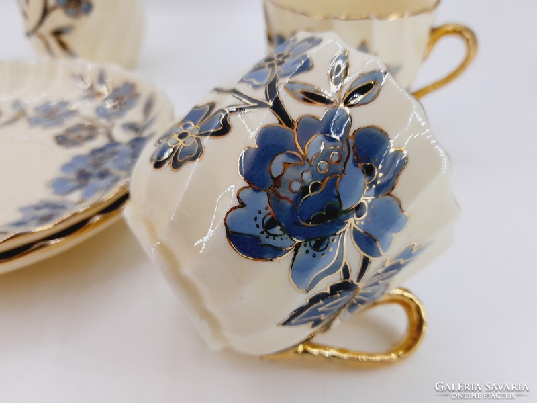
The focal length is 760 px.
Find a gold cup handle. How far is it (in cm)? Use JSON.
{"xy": [366, 356], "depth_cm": 14.7}
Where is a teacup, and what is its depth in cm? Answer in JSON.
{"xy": [295, 199], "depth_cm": 13.0}
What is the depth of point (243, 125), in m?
0.133
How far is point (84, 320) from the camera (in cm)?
15.8
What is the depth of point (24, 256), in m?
0.151
